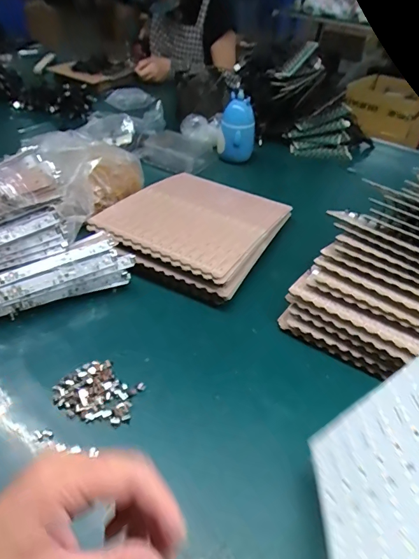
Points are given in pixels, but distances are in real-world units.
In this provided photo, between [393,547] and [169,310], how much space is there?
0.358 meters

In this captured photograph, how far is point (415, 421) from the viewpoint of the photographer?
0.291 m

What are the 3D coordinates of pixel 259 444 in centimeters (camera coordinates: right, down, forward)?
(5.3, 17.4, 42.4)

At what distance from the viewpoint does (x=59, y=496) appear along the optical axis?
191 mm

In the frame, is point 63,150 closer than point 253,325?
No

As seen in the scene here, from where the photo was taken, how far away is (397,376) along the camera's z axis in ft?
1.094

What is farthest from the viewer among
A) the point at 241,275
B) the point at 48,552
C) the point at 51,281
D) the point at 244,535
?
the point at 241,275

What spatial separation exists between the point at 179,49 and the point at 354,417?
1.436m

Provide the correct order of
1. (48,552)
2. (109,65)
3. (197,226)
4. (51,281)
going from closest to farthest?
(48,552)
(51,281)
(197,226)
(109,65)

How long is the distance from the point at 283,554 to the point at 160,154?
824 mm

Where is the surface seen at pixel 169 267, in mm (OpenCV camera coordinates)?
(-59, -17, 584)

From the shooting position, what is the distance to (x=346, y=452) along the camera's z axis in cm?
33.3

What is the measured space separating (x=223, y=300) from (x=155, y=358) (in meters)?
0.133

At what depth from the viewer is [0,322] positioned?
500 millimetres

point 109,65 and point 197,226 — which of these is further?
point 109,65

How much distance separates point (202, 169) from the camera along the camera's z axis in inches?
35.16

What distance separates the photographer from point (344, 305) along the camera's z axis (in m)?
0.510

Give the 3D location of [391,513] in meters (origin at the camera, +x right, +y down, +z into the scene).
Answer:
(0.120, 0.154, 0.264)

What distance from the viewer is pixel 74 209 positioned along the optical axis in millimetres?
685

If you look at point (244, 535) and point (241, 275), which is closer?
point (244, 535)

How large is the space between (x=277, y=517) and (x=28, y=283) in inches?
15.11

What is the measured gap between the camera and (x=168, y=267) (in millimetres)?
584

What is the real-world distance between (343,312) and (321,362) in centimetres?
6.9
